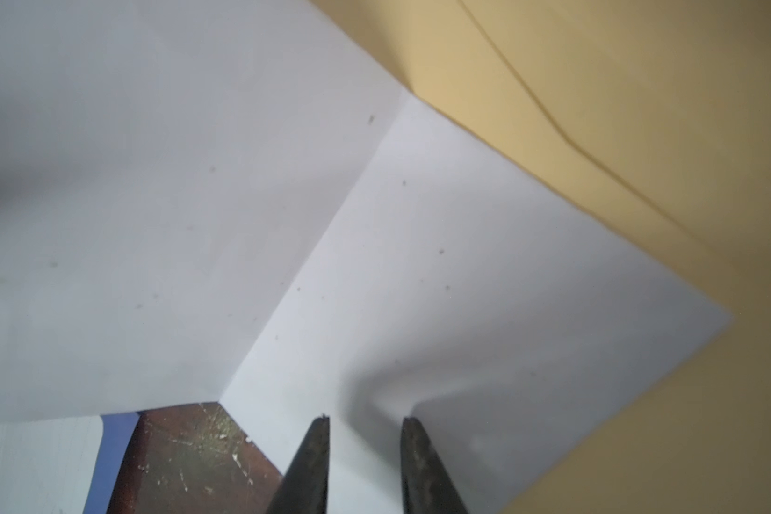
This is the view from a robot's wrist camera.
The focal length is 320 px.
How far does the hand need to go straight ahead to be even with the white paper near (467, 309)? Use a full sentence.
Answer:
In the gripper's forward direction, the gap from the tips to the white paper near (467, 309) measures 0.4in.
In the wrist cam, what up/down offset separates the end effector's pointing axis from the white paper near (467, 309)? Use a full sentence.
Answer:
In the gripper frame, the vertical correction needed to align with the white paper near (467, 309) is 1.4in up.
How far do I need to slide sideways to line up with the white paper near (467, 309)? Use a full sentence.
Answer:
Laterally, the white paper near (467, 309) lies away from the gripper tips by 1.1in to the right.
